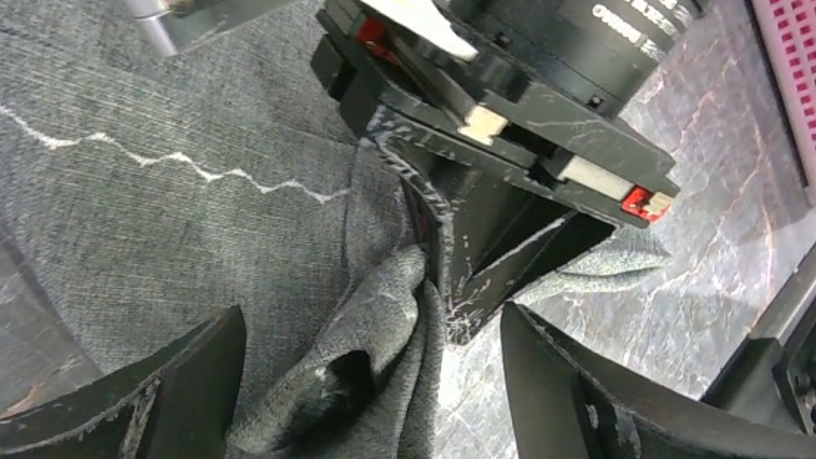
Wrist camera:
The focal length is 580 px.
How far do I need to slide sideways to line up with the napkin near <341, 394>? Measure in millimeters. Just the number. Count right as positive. -10
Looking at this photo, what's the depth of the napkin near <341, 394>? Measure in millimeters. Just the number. 181
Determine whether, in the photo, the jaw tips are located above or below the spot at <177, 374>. above
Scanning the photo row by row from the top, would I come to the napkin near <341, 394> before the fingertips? no
